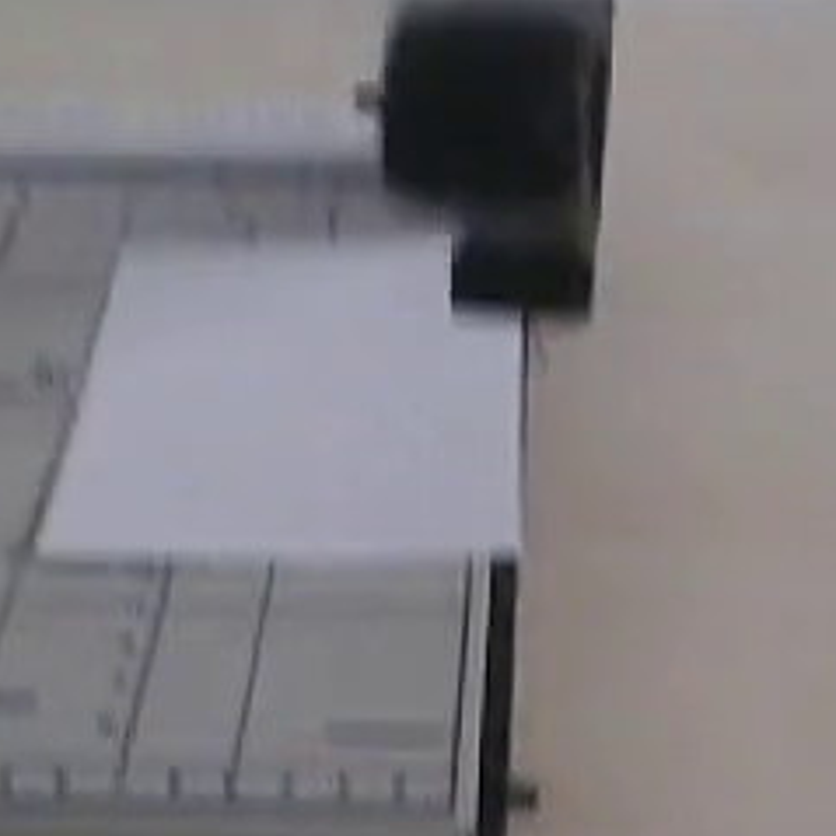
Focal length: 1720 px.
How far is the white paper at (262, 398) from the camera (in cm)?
37.8
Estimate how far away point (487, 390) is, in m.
0.381
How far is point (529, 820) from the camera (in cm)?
34.8
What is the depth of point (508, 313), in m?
0.397
